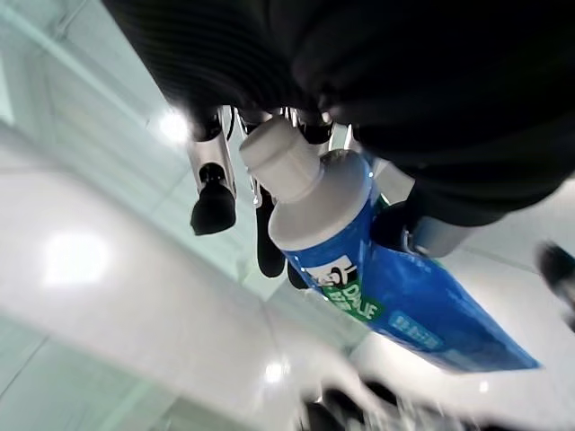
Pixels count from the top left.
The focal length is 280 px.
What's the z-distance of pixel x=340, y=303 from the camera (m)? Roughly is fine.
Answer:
Its depth is about 0.13 m.
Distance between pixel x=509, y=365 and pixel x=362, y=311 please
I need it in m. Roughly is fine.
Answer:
Roughly 0.10 m.
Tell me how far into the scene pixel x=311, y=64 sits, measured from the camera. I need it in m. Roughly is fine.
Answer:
0.06 m.
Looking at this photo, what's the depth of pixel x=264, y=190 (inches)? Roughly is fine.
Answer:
Approximately 6 in.
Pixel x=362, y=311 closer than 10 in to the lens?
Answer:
yes
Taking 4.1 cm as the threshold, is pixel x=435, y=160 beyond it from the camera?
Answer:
yes
